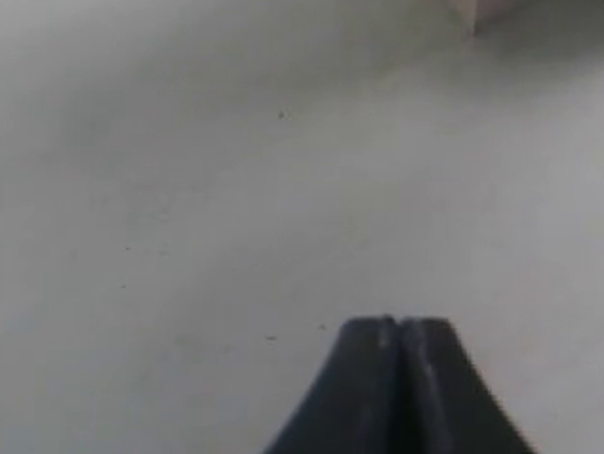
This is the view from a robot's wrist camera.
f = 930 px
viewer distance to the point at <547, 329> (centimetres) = 36.1
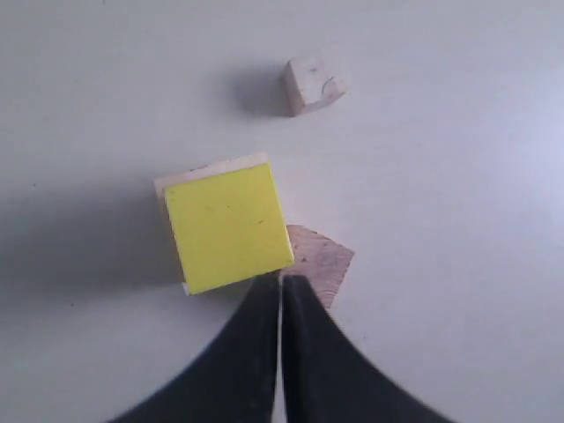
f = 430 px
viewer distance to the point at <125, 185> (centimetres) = 36.5
